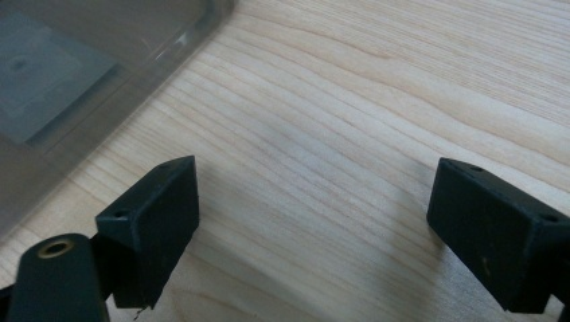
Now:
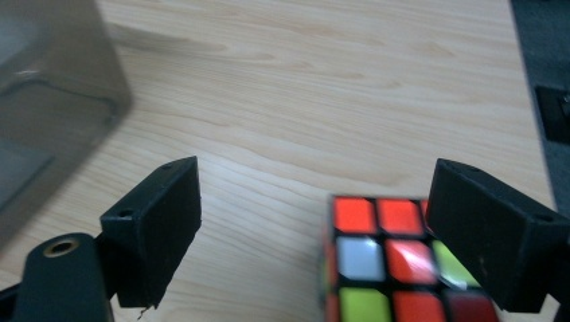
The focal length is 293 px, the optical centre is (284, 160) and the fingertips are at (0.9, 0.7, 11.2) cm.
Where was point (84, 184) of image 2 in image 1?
[161, 116]
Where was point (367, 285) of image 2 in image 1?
out of view
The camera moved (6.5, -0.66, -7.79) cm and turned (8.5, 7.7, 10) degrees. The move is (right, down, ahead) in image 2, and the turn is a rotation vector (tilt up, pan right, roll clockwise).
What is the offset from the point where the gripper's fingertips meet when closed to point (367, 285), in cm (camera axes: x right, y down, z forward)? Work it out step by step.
Same point in image 1: out of view, so can't triangulate
Depth: about 10.3 cm
Right of the camera = (x - centre x) * depth / focal length = (367 - 284) * 10.3 / 293 = 2.9 cm
Down from the camera = (y - centre y) * depth / focal length = (285 - 160) * 10.3 / 293 = 4.4 cm
From the fingertips = (right, down, depth) - fingertips = (2.9, 4.4, 10.3) - (0.9, 0.7, 11.2) = (2.0, 3.7, -0.9) cm
If I closed now, would that point be between the fingertips? no
